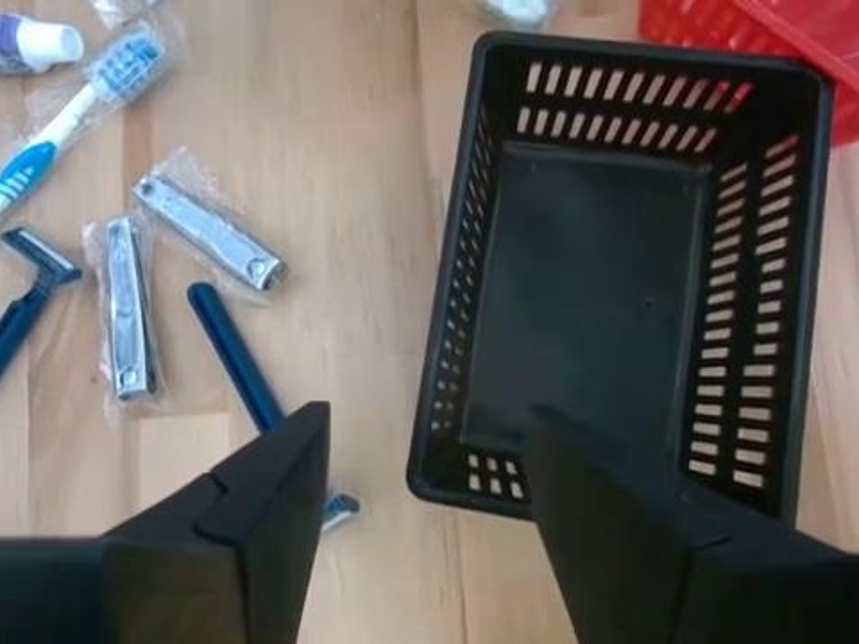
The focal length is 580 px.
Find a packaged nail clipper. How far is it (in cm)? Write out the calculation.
Position in the image: (179, 197)
Endpoints: (189, 252), (236, 211)
Size in pixels = √((236 - 189)² + (252 - 211)²) = 62 px
Physical size ≈ 2.8 cm
Distance from the camera = focal length · physical size / size in pixels = 580 · 2.8 / 62 = 26.2 cm
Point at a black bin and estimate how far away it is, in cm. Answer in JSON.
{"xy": [629, 279], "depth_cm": 23.1}
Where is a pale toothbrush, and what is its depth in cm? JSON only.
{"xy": [127, 65], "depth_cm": 25.4}
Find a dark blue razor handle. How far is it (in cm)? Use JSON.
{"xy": [17, 322], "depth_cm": 25.2}
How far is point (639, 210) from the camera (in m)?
0.23
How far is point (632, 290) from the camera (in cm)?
23.0
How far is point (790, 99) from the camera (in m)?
0.18
